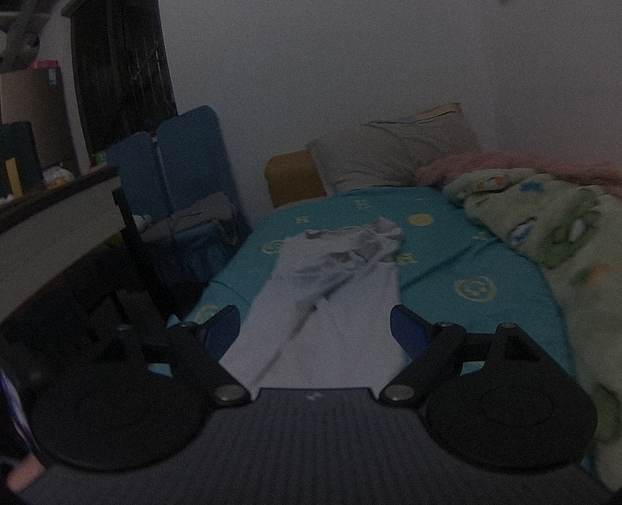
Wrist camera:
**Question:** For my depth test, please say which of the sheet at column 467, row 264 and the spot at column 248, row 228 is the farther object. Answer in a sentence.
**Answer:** Measured from the camera, the farther of the sheet at column 467, row 264 and the spot at column 248, row 228 is the spot at column 248, row 228.

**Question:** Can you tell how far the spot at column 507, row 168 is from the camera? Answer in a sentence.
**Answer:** The image puts the spot at column 507, row 168 at a depth of 65.0 cm.

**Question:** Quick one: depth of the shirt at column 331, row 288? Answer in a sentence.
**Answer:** By my estimate, the shirt at column 331, row 288 is 50.0 cm from the camera.

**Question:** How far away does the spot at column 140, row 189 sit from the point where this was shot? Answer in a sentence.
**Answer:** The spot at column 140, row 189 lies at roughly 134.8 cm from the camera.

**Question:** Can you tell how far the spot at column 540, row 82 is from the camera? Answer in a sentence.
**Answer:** In this image, the depth of the spot at column 540, row 82 is roughly 65.3 cm.

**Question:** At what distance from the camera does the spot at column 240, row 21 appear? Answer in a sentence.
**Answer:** The depth of the spot at column 240, row 21 is 104.6 cm.

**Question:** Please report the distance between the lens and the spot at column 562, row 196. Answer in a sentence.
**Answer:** From the lens, the spot at column 562, row 196 is about 42.8 cm away.

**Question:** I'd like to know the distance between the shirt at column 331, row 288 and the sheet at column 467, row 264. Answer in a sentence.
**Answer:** Going straight from the shirt at column 331, row 288 to the sheet at column 467, row 264 covers 28.3 cm.

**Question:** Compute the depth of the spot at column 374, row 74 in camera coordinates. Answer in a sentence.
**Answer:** The spot at column 374, row 74 sits 109.7 cm from the camera.

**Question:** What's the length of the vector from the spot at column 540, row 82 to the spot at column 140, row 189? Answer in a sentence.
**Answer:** The spot at column 540, row 82 and the spot at column 140, row 189 are 187.8 cm apart.

